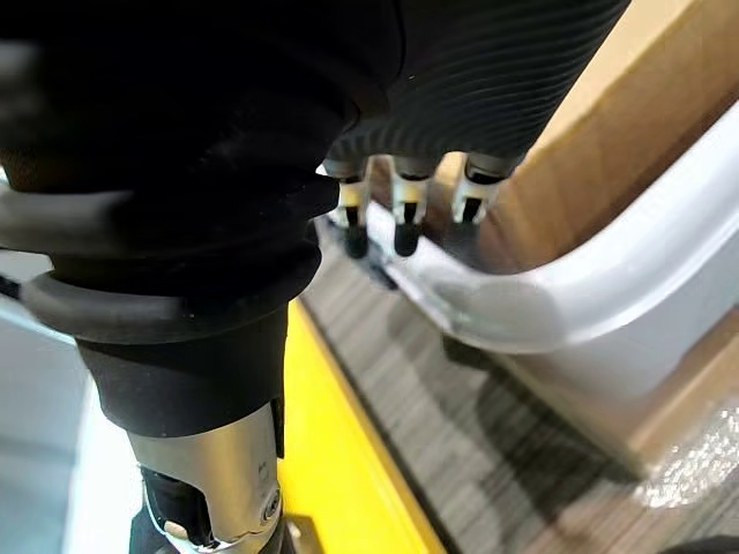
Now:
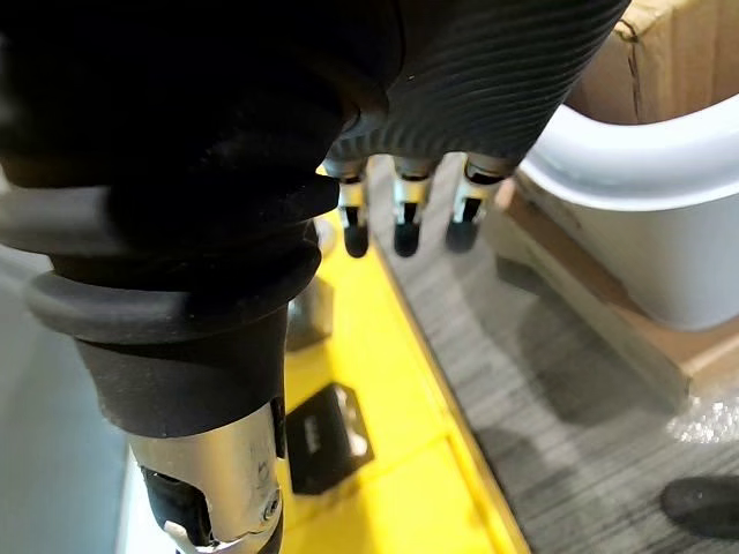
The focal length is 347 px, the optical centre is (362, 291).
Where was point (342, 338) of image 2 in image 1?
[296, 453]
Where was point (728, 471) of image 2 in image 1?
[703, 534]
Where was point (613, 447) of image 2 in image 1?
[592, 527]
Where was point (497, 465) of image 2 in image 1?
out of view
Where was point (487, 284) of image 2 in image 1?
[438, 365]
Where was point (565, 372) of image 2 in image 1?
[528, 449]
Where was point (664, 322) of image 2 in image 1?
[600, 398]
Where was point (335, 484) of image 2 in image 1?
out of view
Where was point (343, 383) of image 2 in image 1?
[302, 509]
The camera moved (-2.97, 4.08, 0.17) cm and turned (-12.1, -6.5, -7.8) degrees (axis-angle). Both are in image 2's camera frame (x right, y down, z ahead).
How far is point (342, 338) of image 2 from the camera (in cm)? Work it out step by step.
In image 1: (296, 453)
Lens distortion: small
Corrected for the turn = (296, 453) rotated by (12.1, 6.5, 7.8) degrees = (324, 362)
Parallax in y = 362 - 338 = 24 px
Pixels from centre = 362 - 291 = 71 px
Depth = (focal length × move down - pixels from centre × move ahead) / parallax = (347 × 4.08 - 71 × 0.17) / 24 = (1415.76 - 12.07) / 24 = 1403.69 / 24 = 58.5 cm
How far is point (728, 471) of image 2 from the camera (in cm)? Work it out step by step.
In image 1: (703, 534)
Lens distortion: too large to triangulate
Depth by eye ≈ 41.0 cm
